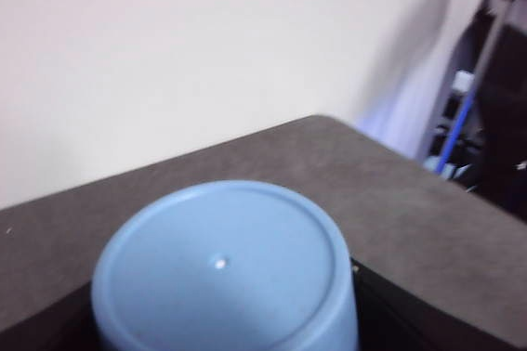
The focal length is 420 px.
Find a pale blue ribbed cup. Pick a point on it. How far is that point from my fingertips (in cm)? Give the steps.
Where the fingertips would meet: at (236, 271), depth: about 13.3 cm
Pale blue ribbed cup: at (222, 292), depth: about 8.7 cm
Forward = object depth - fingertip depth = 8.7 - 13.3 = -4.6 cm
Right of the fingertips: about -0.3 cm
Down from the fingertips: about -0.5 cm
Straight-line distance = sqrt(forward^2 + right^2 + down^2) = sqrt((-4.6)^2 + (-0.3)^2 + (-0.5)^2) = 4.6 cm
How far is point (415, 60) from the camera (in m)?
1.213
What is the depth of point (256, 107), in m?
0.919
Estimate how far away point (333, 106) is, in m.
1.090
